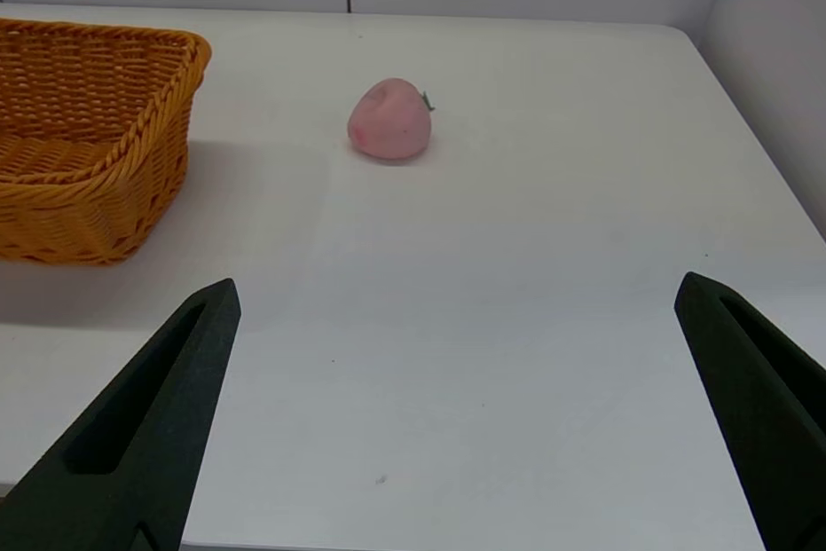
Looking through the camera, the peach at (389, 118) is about 0.394 m away.
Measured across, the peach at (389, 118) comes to 0.059 m.
